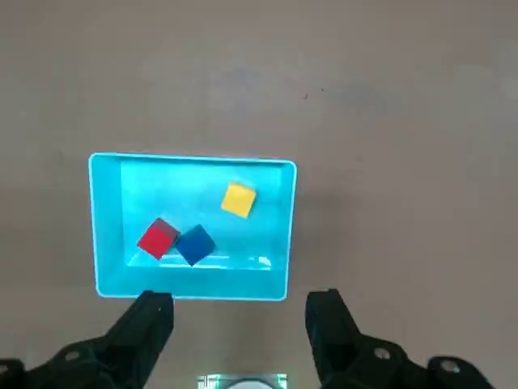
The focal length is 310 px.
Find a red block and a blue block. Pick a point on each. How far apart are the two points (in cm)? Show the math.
Red block: at (157, 241), depth ~ 55.3 cm
Blue block: at (195, 245), depth ~ 56.8 cm
Gap across the image ~ 6.5 cm
Depth gap = 56.8 - 55.3 = 1.5 cm
Total distance = sqrt(gap across the image**2 + depth gap**2) = sqrt(6.5**2 + 1.5**2) = 6.7 cm
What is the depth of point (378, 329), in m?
0.679
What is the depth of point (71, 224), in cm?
59.3
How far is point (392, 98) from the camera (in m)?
0.576
